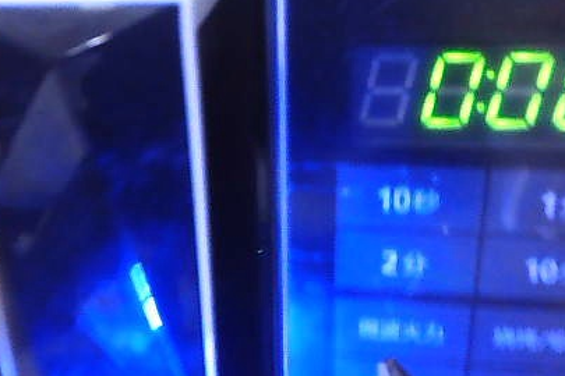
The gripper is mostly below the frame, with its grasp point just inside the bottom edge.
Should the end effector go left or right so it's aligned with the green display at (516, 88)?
Right
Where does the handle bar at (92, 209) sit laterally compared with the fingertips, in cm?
Left 1.3 cm
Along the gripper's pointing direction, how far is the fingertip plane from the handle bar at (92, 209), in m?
0.015 m
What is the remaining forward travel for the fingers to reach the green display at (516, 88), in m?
0.039 m
